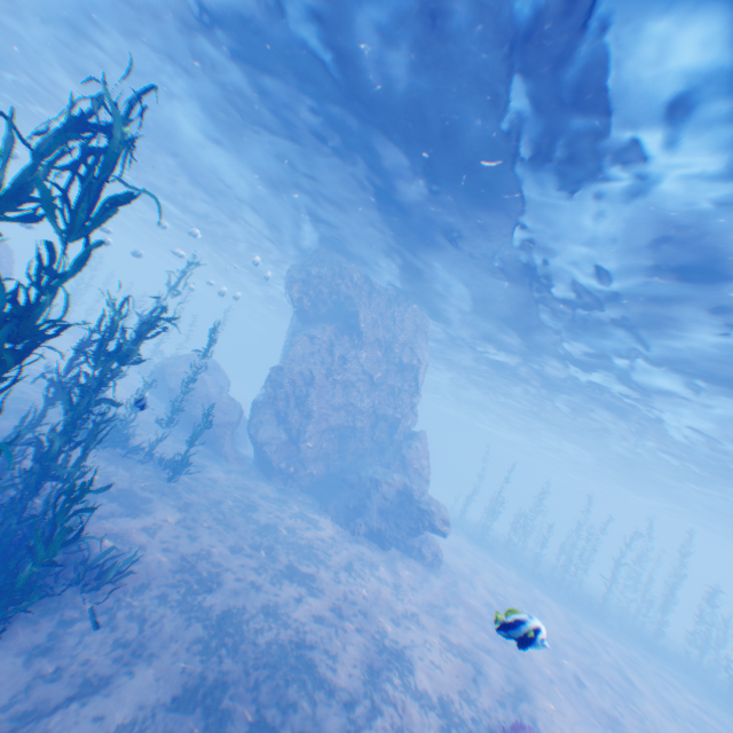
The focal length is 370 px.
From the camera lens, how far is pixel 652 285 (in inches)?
454

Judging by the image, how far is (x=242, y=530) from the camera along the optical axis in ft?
38.6

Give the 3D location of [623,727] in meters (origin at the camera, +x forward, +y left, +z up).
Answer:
(11.65, -8.17, -11.48)

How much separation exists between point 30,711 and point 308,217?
61.0 feet

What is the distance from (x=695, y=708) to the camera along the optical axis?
1728 centimetres

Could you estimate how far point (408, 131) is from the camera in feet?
34.4

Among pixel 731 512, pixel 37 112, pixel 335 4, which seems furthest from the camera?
pixel 731 512

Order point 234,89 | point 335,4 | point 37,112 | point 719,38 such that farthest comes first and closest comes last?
point 37,112 > point 234,89 > point 335,4 > point 719,38

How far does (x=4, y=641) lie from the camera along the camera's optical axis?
19.1 ft

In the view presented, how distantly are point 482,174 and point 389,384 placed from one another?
12.9 metres

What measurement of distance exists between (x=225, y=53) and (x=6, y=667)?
15117mm

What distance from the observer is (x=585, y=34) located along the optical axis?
6.54 metres

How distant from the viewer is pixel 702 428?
19688 mm

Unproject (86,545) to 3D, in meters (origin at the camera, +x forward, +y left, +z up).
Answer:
(8.16, 6.24, -3.99)

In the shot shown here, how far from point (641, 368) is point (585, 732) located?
538 inches

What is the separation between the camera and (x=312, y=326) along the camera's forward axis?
21047 mm

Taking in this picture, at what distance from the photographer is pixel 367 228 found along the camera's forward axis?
17.0 metres

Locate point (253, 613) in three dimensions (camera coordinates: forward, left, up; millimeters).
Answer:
(8312, 2559, -5598)

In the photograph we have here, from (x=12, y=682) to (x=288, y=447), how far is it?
13.6m

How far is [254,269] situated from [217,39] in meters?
25.1

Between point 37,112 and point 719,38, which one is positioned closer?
point 719,38

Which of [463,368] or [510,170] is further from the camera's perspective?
[463,368]

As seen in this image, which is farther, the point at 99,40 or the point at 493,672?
the point at 99,40
